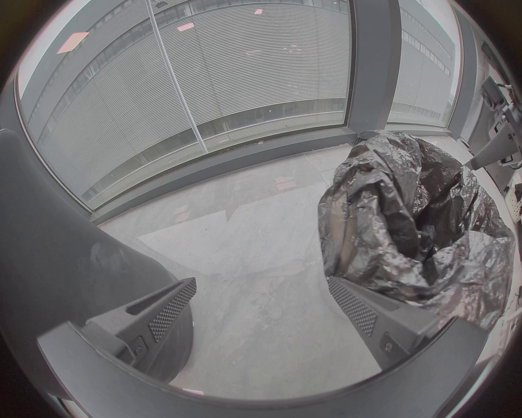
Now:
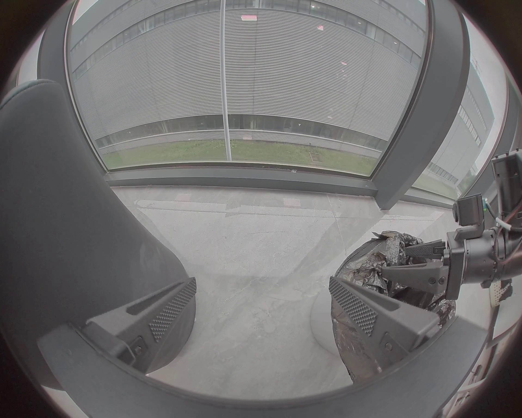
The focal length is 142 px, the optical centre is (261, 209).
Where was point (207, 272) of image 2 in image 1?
[194, 270]
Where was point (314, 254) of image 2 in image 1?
[305, 216]
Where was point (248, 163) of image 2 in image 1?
[213, 152]
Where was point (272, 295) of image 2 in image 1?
[268, 274]
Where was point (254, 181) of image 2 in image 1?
[223, 166]
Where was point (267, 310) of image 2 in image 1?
[267, 293]
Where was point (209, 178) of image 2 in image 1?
[179, 179]
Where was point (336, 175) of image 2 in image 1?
[308, 132]
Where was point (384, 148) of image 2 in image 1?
[346, 89]
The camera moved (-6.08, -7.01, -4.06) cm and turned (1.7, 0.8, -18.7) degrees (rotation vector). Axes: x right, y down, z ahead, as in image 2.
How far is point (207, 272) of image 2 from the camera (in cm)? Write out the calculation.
In image 1: (194, 270)
Lens distortion: too large to triangulate
Depth by eye ~ 34.1 cm
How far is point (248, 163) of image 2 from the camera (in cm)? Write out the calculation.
In image 1: (213, 152)
Lens distortion: too large to triangulate
Depth by eye ~ 55.3 cm
